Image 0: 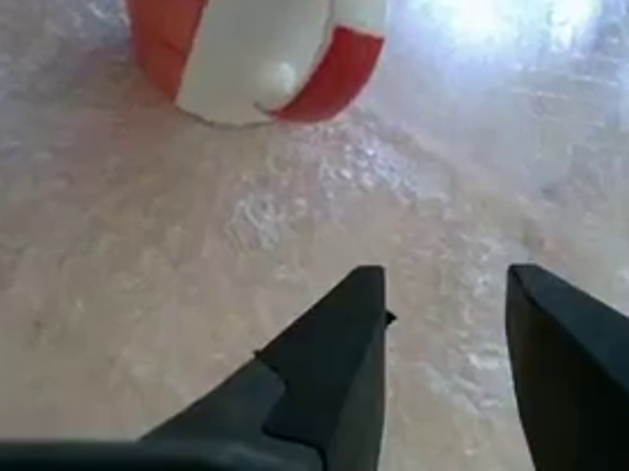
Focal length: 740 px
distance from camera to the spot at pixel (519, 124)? 300mm
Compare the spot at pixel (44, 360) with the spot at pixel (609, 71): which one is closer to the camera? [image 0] the spot at pixel (44, 360)
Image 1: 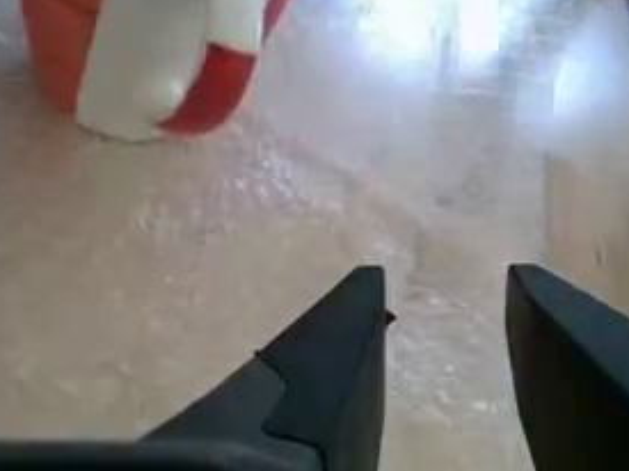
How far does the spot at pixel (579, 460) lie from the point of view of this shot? 72mm
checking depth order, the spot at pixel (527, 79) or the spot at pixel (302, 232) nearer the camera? the spot at pixel (302, 232)
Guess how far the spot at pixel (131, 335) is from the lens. 208mm
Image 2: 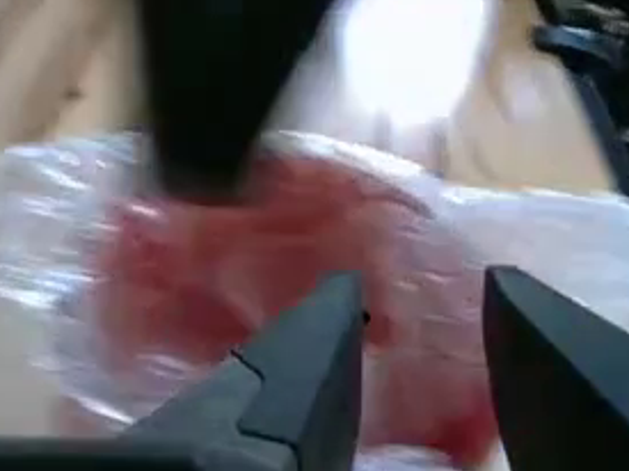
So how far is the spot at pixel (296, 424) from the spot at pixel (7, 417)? 183mm
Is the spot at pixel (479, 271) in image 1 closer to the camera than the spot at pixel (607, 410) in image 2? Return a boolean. false
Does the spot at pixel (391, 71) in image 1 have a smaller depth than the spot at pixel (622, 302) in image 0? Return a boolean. false
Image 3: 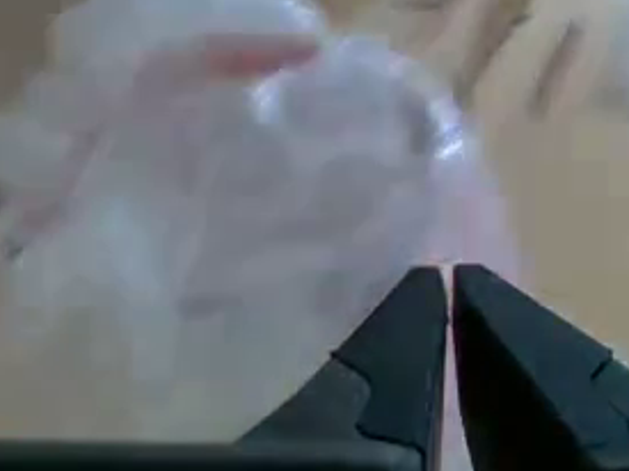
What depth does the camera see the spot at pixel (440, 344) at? 82mm
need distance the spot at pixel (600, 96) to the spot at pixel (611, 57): 36mm
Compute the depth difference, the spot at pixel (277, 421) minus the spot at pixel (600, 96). -265mm
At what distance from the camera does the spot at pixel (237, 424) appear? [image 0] 65mm
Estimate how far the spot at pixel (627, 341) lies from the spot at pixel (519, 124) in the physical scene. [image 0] 237mm
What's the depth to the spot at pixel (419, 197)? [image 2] 143mm
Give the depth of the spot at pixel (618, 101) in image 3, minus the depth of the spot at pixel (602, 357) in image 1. 255mm
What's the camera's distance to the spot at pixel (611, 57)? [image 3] 353mm
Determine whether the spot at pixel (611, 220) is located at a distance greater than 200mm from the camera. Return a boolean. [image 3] true
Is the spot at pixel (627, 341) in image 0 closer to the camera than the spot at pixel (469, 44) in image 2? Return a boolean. true
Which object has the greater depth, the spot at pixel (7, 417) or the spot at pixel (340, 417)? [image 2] the spot at pixel (7, 417)
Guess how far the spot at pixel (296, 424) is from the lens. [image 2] 65mm
